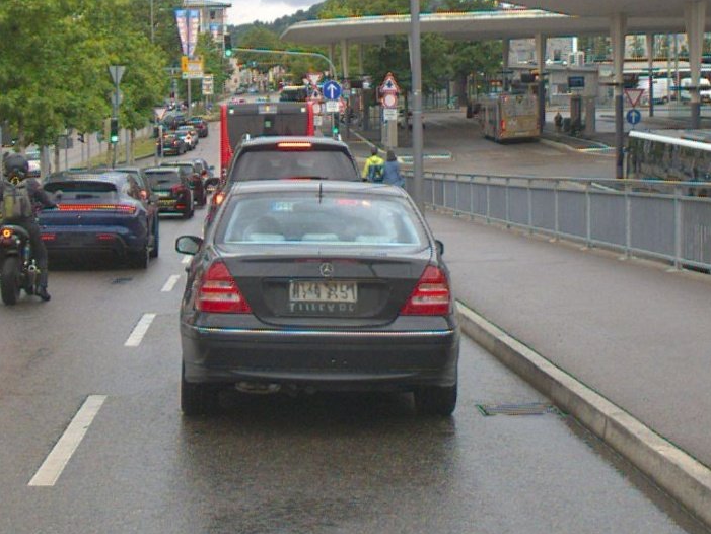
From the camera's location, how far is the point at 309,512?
9.14 m

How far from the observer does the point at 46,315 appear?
649 inches

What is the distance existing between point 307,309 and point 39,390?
2.78 metres

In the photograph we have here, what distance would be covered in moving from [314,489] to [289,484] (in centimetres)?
17

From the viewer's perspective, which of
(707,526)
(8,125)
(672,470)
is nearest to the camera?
(707,526)

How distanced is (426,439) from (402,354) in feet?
1.57

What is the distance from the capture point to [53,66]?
39301mm

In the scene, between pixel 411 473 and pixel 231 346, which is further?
pixel 231 346

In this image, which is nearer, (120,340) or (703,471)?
(703,471)

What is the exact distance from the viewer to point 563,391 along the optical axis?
10755 millimetres

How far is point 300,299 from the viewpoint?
364 inches

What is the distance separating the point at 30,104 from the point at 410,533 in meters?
33.3

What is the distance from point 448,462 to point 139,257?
1570 cm

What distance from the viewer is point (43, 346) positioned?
1358cm

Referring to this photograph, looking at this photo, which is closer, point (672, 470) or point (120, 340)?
point (672, 470)

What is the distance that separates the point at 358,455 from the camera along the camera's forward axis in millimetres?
8764

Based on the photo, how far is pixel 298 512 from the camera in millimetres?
9159

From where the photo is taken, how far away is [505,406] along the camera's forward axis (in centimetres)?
1049

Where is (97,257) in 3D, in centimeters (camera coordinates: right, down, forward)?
(-373, -14, 2355)

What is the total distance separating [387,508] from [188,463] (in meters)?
1.58

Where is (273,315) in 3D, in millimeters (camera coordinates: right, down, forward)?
(-463, 256, 9216)

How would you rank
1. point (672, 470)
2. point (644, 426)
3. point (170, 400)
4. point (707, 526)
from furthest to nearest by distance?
point (170, 400) > point (644, 426) > point (672, 470) > point (707, 526)

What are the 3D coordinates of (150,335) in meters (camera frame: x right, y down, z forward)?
(-1.84, 0.58, 14.67)
